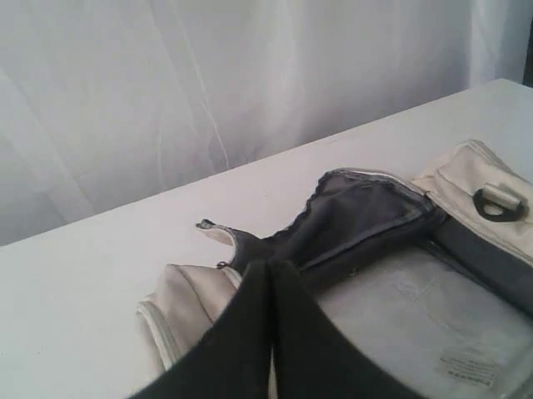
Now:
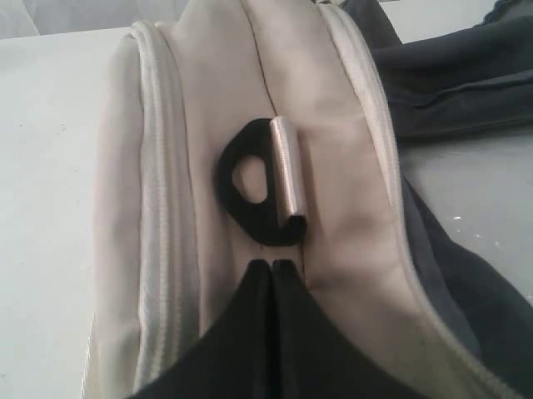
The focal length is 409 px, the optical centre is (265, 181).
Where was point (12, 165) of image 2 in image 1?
out of view
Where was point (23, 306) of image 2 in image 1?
out of view
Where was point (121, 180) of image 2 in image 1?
out of view
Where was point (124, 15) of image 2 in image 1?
[45, 219]
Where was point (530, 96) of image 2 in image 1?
[339, 264]
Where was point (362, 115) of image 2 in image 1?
hidden
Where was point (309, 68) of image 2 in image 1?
hidden
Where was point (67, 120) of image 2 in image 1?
[38, 339]
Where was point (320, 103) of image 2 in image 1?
hidden
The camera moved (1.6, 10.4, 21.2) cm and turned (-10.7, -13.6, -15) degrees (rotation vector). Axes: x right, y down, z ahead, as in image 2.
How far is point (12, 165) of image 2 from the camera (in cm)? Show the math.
In image 1: out of view, so can't triangulate
Estimated depth ≈ 40.0 cm
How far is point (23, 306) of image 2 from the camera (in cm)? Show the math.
In image 1: out of view, so can't triangulate
Estimated depth ≈ 27.1 cm
